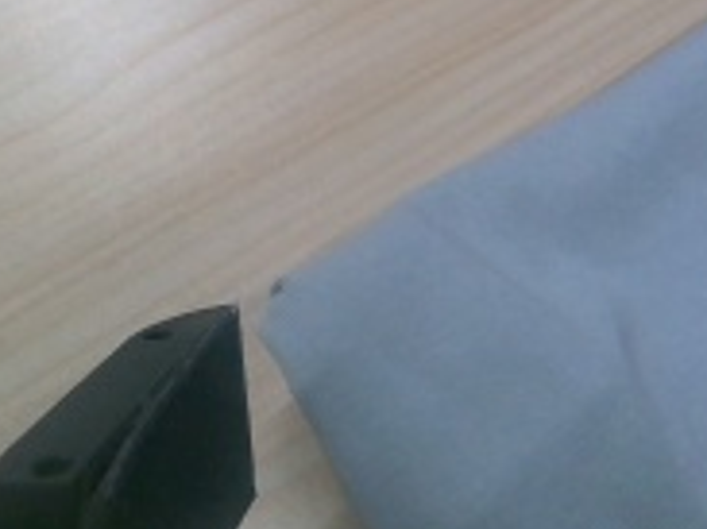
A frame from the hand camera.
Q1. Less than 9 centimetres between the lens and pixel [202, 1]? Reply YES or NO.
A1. NO

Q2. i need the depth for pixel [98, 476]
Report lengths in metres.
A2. 0.072 metres

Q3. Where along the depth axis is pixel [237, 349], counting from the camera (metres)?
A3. 0.100 metres

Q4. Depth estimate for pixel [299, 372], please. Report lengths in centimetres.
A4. 11.3 centimetres

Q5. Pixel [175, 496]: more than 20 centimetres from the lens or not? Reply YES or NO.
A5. NO

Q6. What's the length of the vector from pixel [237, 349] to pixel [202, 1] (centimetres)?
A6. 13.8 centimetres

